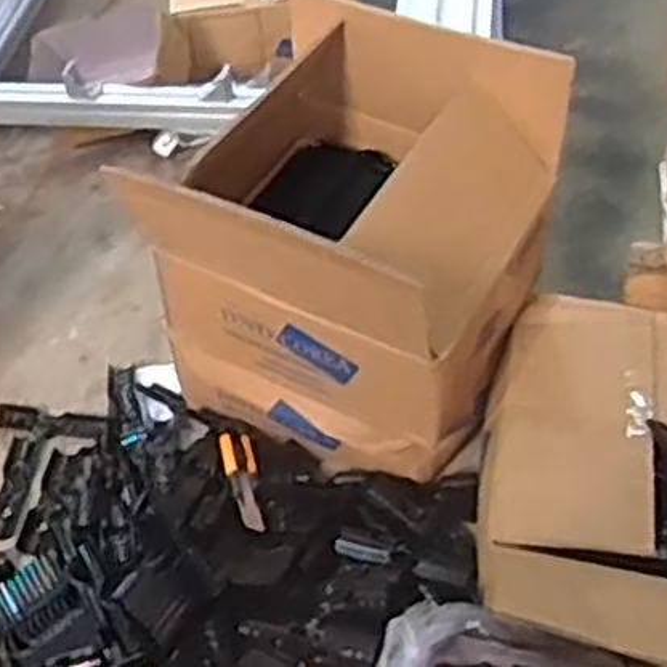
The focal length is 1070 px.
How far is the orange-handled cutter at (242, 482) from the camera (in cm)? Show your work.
Edge pixels: (232, 432), (253, 531)
Physical size parallel to the image plane ~ 10.2 cm
Size in the image = sqrt((253 - 232)**2 + (531 - 432)**2) = 101 px
Distance from the camera = focal length * physical size / size in the image = 1070 * 10.2 / 101 = 108.1 cm
